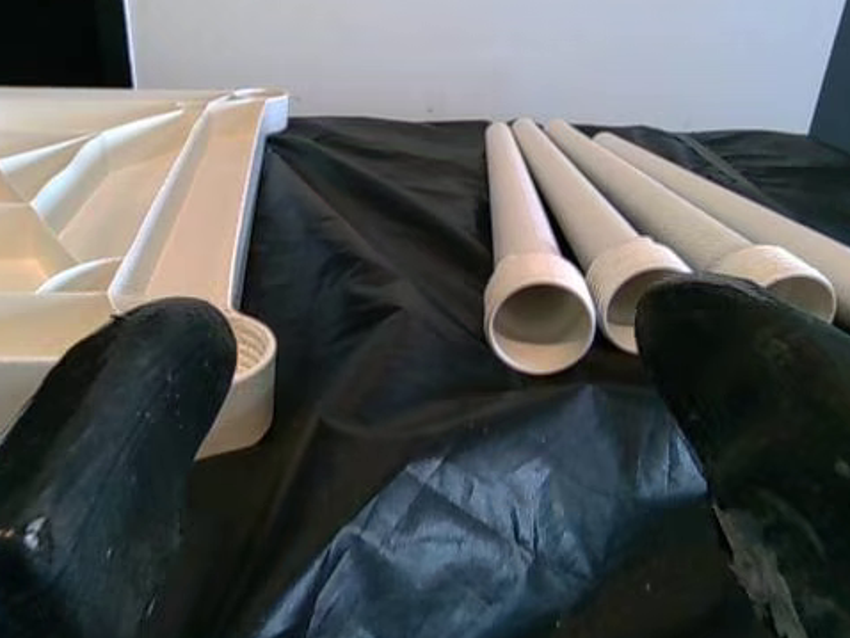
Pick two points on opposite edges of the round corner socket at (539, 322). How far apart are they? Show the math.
True size ~ 5.4 cm
Edge pixels: (539, 255), (539, 374)
Size in the image = 374 - 255 = 119 px
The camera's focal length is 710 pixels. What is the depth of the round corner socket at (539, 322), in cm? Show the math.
Depth = focal length * true size / size in the image = 710 * 5.4 / 119 = 32.2 cm
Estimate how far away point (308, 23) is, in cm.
80.7
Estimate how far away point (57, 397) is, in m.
0.069
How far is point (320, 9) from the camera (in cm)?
80.3
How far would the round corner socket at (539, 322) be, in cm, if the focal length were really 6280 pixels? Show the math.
Depth = focal length * true size / size in the image = 6280 * 5.4 / 119 = 285.0 cm
